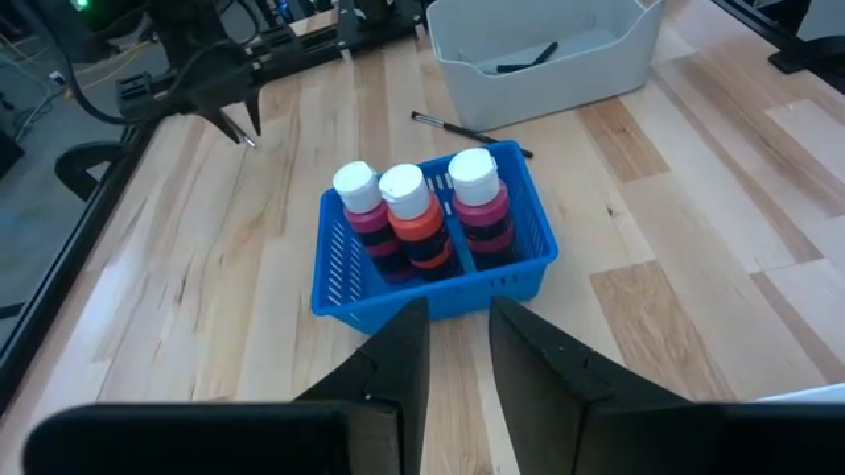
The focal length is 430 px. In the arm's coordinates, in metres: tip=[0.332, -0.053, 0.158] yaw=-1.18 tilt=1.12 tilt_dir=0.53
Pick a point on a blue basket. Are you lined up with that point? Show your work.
Blue basket: pixel (346, 280)
Spot straight below the gripper: below the picture
Gap right in the picture ≈ -0.109 m
Gap up in the picture ≈ 0.132 m
Picture right, in the arm's axes = (cos(yaw), sin(yaw)) = (cos(-1.18), sin(-1.18)) = (0.381, -0.925)
Picture up, in the arm's axes = (-sin(yaw), cos(yaw)) = (0.925, 0.381)
Move = gap right × picture right + gap up × picture up = -0.109 × (0.381, -0.925) + 0.132 × (0.925, 0.381) = (0.081, 0.151) m
New position = tip + move = (0.332, -0.053) + (0.081, 0.151) = (0.413, 0.098) m
Distance to move = √(0.081² + 0.151²) = 0.171 m
Lined up (within 0.02 m)? 0.171 ≥ 0.02, so no
